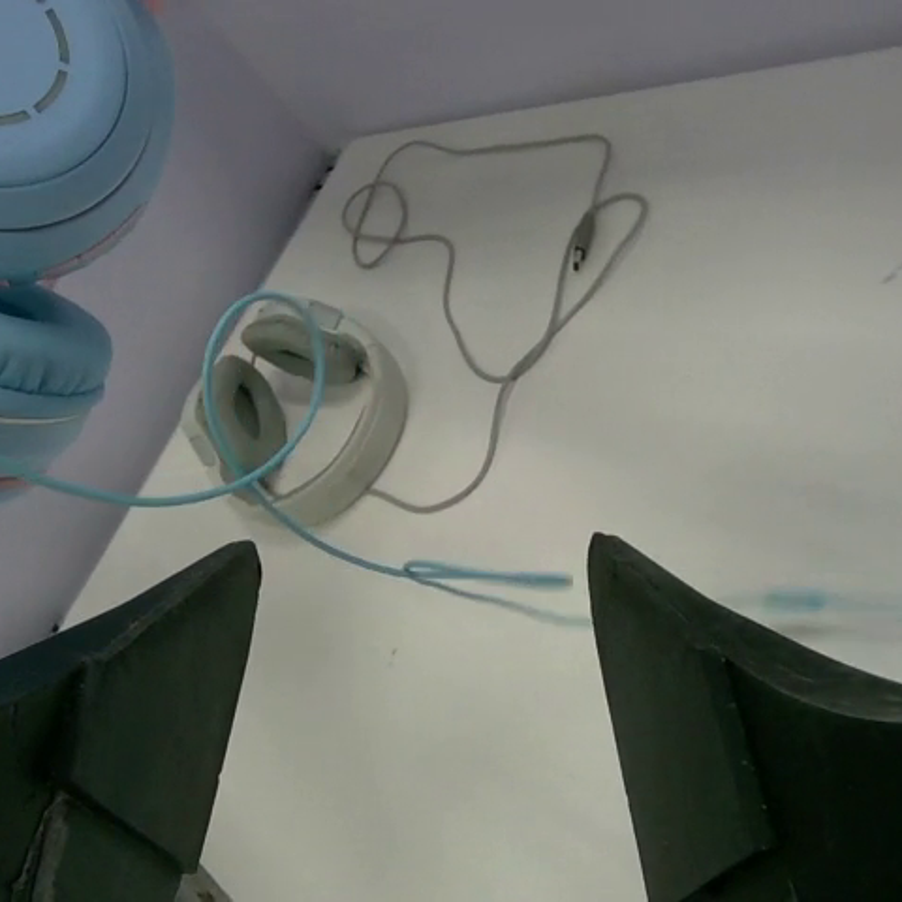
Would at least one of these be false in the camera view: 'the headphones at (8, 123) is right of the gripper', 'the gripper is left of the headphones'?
yes
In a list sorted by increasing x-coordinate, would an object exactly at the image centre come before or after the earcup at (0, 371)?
after
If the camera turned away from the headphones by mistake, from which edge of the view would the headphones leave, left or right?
left
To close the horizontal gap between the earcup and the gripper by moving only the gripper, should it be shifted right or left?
left
